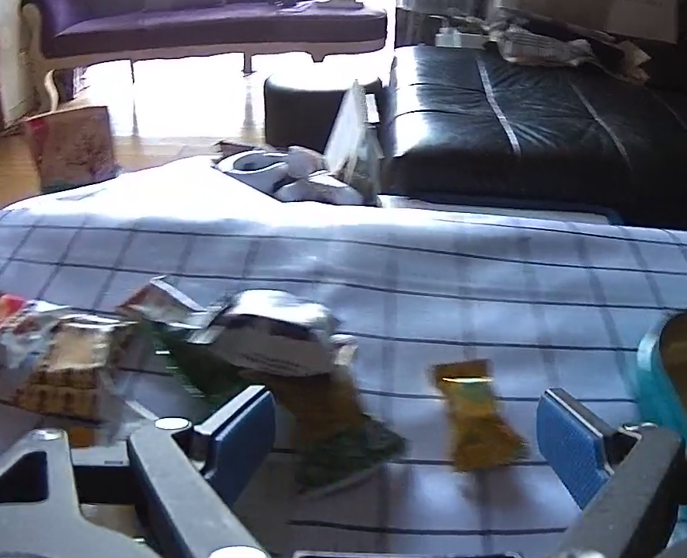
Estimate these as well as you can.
The point at (667,222) appears at a camera distance of 103 centimeters.
The point at (594,179) appears at a camera distance of 105 centimeters.
The point at (25,142) appears at a camera distance of 205 centimeters.
The point at (656,81) appears at a camera distance of 152 centimeters.
The point at (165,454) appears at a camera distance of 9 centimeters.
The point at (612,276) appears at a camera distance of 33 centimeters.
